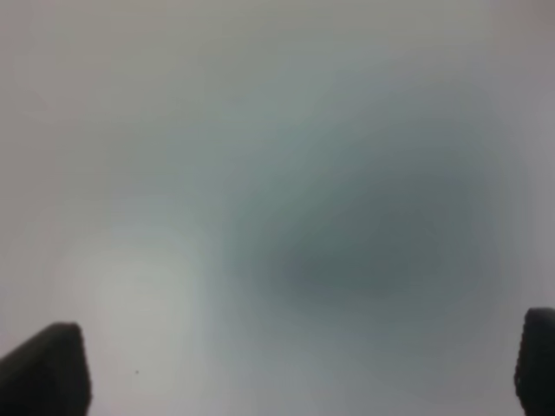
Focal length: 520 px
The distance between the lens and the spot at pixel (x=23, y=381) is 94 millimeters.
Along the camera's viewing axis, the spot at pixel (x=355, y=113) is 317 millimeters out.
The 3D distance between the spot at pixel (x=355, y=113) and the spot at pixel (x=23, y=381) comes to 258 millimeters.
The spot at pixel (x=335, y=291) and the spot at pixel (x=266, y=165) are 86 millimeters apart.
